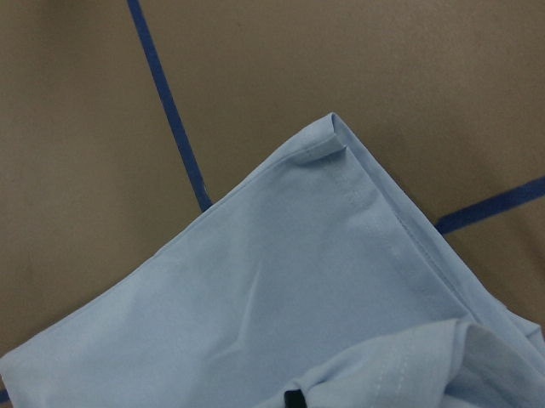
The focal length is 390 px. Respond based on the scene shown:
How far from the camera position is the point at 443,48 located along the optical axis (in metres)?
0.236

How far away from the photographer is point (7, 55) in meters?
0.360

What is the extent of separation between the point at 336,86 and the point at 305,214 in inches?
3.40

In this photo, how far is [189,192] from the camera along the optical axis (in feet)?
0.933

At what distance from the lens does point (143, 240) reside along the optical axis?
29.3cm

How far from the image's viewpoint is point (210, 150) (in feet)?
0.928

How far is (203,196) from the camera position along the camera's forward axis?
0.280 metres

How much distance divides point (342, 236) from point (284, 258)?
1.57 inches

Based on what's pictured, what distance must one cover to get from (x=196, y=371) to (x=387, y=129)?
0.664 feet

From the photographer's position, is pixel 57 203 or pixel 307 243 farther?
pixel 57 203

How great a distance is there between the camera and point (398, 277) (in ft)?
0.755

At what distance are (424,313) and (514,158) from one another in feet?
0.329

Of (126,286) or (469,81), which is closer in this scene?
(469,81)

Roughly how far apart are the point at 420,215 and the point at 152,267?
0.187m

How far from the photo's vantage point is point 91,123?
12.66 inches

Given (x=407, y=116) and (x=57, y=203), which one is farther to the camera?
(x=57, y=203)

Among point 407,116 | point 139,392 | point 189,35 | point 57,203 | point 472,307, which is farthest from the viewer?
point 57,203

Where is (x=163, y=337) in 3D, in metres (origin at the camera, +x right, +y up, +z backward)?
(-0.077, -0.095, -0.277)

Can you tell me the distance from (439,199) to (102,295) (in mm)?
248

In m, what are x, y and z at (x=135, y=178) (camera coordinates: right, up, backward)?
(-0.106, 0.018, -0.302)

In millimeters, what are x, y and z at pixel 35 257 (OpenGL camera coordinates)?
(-198, -46, -326)

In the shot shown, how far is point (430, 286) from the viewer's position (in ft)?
0.735

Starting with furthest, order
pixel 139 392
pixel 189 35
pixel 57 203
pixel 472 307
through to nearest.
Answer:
pixel 57 203 → pixel 189 35 → pixel 139 392 → pixel 472 307
